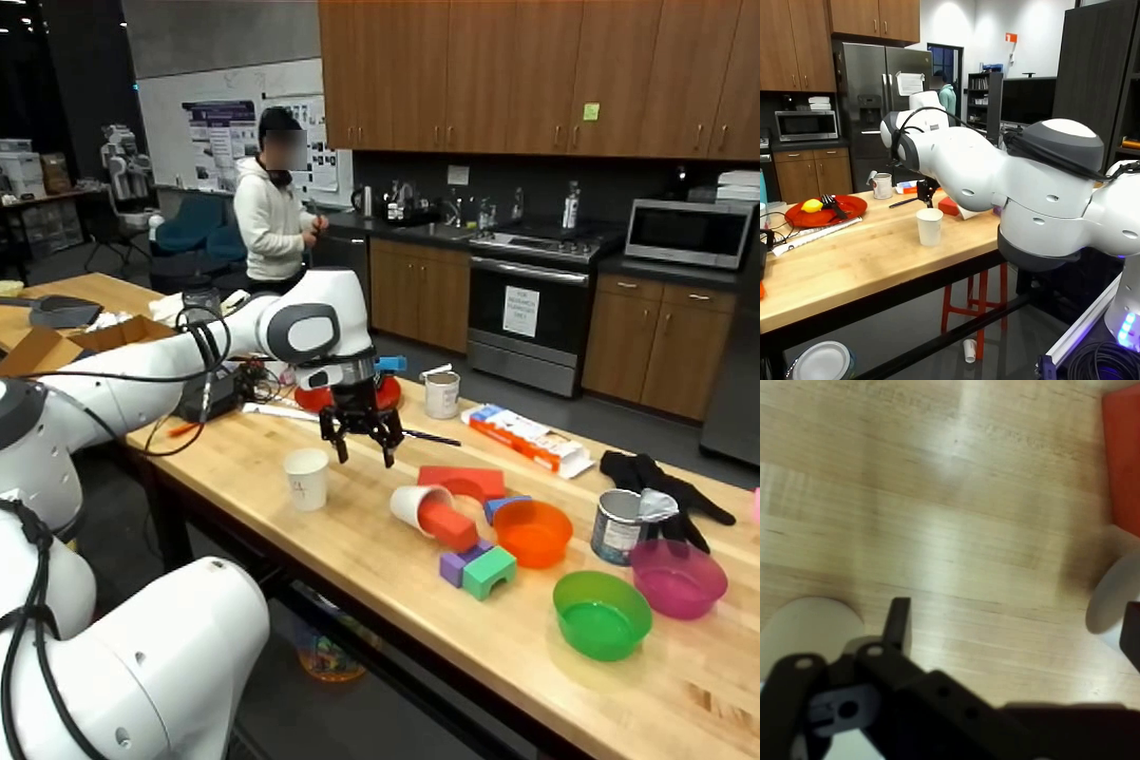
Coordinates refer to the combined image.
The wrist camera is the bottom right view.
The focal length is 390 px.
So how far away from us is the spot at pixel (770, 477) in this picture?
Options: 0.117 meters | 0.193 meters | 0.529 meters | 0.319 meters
0.193 meters
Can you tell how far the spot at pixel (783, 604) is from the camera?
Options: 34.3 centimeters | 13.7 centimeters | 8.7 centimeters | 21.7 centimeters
21.7 centimeters
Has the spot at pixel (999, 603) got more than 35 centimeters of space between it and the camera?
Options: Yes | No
No
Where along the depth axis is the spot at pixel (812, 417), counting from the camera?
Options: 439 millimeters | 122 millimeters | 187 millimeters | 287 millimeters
187 millimeters
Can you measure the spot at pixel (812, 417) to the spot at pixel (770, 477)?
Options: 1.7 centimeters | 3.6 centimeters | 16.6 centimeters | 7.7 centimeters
3.6 centimeters
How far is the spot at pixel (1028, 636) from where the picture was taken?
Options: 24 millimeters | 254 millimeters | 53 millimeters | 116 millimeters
254 millimeters
